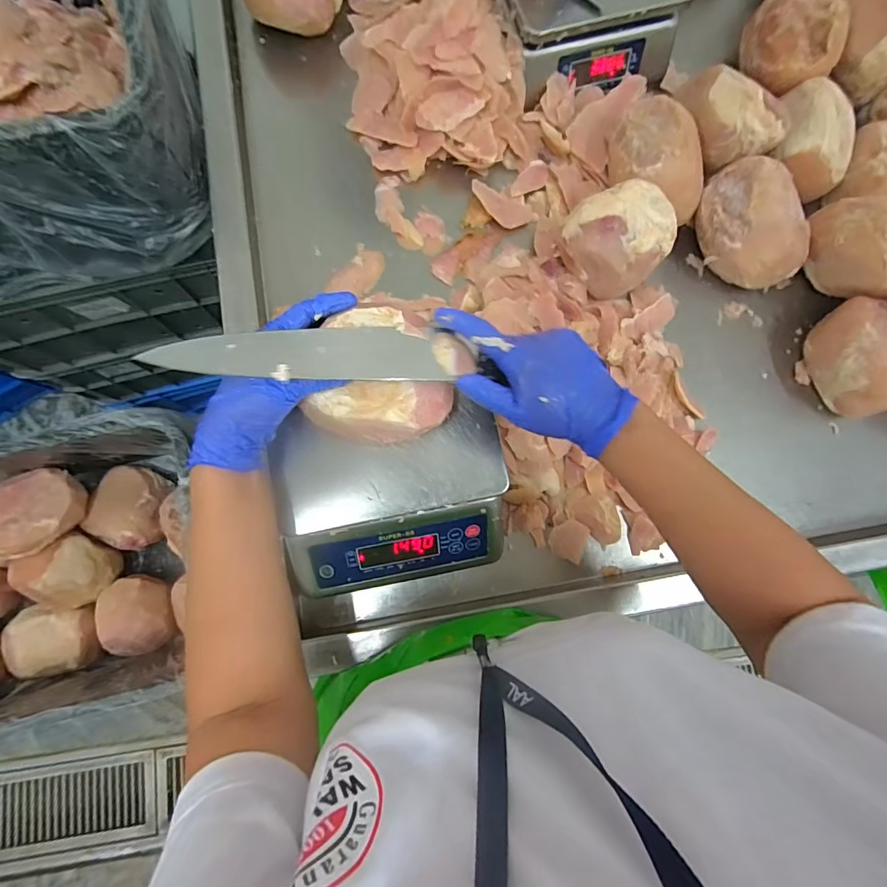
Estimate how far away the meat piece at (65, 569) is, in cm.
72.0
